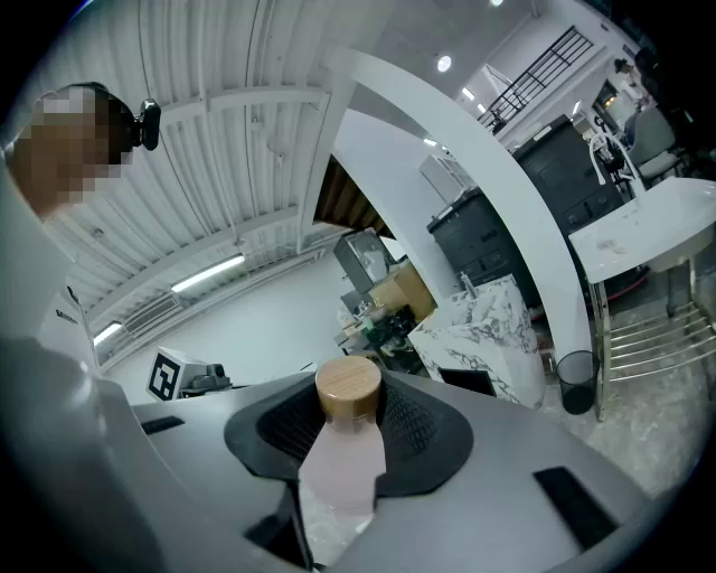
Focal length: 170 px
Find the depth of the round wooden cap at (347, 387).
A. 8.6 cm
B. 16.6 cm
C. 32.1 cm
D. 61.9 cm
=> A
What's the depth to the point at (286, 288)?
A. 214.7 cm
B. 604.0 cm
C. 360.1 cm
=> C
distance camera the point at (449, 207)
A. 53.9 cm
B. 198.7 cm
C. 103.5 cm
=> C
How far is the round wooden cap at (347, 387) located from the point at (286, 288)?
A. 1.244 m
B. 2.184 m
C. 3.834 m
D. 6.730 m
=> C
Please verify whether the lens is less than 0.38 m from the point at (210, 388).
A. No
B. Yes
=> B
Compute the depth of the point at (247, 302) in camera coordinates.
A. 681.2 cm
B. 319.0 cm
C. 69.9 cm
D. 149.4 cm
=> B
